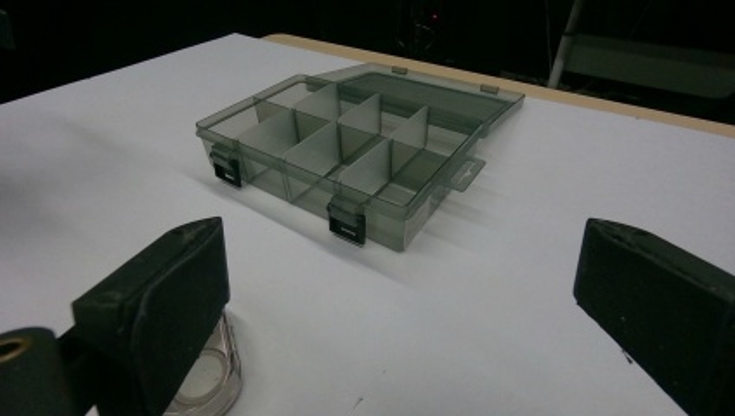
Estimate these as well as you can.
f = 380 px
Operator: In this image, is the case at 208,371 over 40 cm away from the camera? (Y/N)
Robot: N
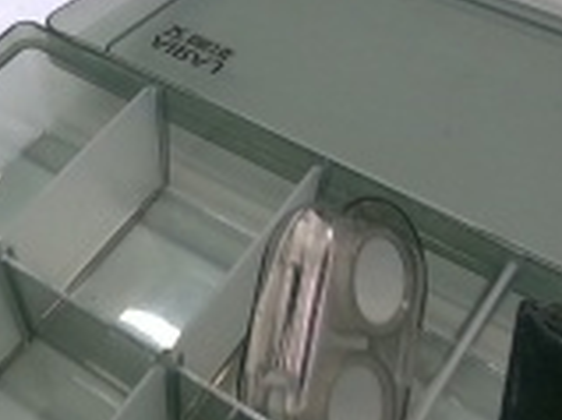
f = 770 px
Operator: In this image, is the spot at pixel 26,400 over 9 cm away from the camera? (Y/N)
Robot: Y
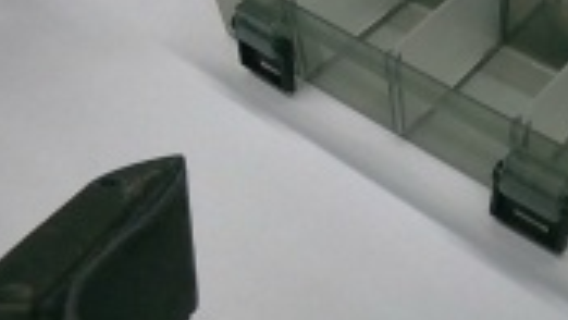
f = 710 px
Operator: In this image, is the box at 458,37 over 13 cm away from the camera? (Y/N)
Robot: Y
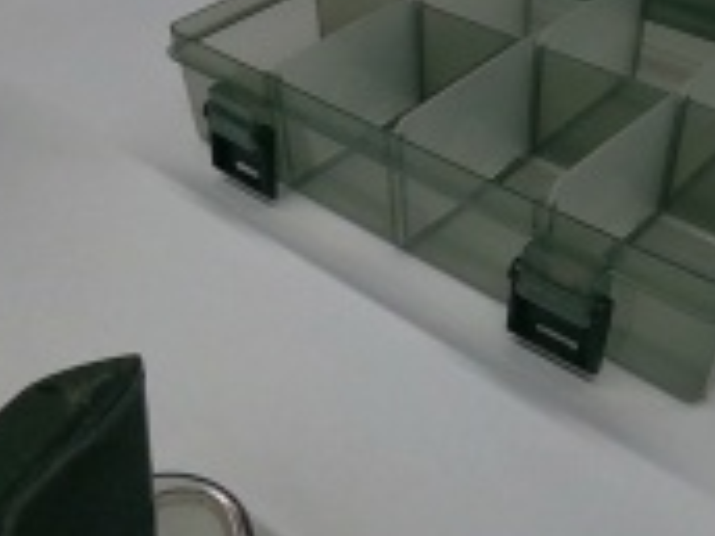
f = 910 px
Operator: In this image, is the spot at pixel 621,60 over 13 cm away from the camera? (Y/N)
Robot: Y
